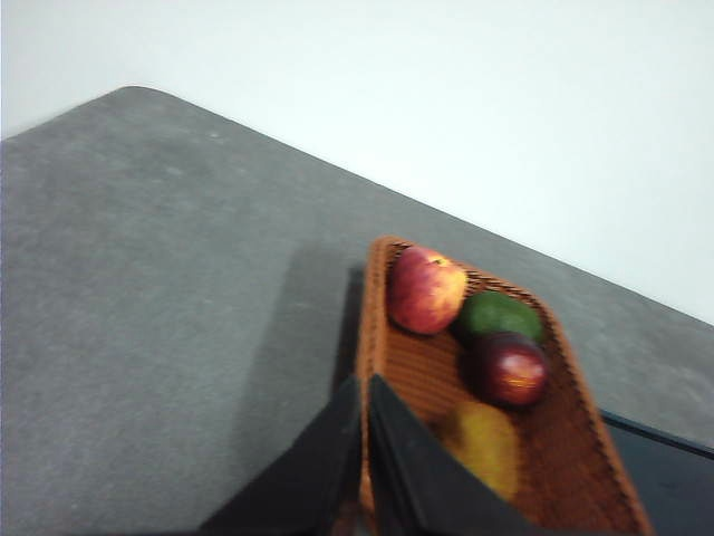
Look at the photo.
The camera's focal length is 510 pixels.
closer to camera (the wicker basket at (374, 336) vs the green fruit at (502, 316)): wicker basket
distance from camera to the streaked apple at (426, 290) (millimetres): 423
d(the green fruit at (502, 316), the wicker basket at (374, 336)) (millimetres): 155
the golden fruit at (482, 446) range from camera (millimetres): 309
